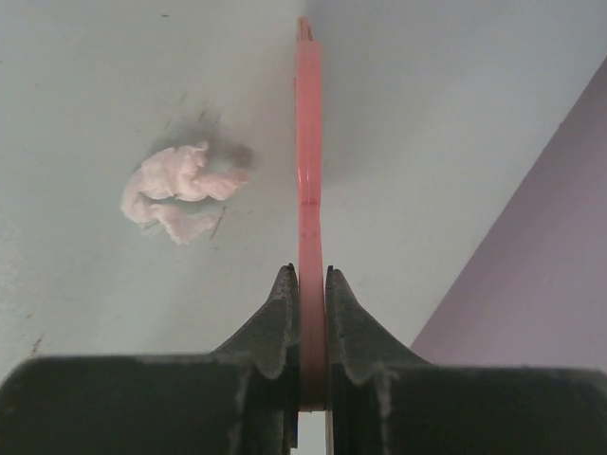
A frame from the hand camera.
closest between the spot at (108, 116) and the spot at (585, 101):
spot at (108, 116)
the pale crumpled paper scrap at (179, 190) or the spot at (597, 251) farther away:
spot at (597, 251)
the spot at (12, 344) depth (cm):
26.1
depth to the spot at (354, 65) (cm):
25.9
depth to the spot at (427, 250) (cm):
36.2
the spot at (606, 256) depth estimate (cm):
33.5
